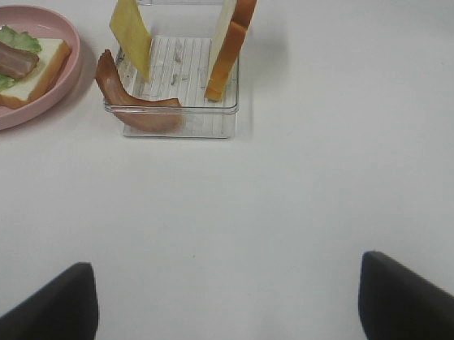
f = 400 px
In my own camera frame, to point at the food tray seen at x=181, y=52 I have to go up.
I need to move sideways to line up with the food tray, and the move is 0.04 metres left.
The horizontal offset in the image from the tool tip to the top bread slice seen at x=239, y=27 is 0.02 metres right.
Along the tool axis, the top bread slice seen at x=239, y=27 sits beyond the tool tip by 0.31 metres.
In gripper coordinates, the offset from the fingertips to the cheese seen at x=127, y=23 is 0.10 metres left, 0.07 metres up and 0.39 metres forward.
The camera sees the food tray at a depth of 0.51 metres.
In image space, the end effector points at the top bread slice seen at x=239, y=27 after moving up.
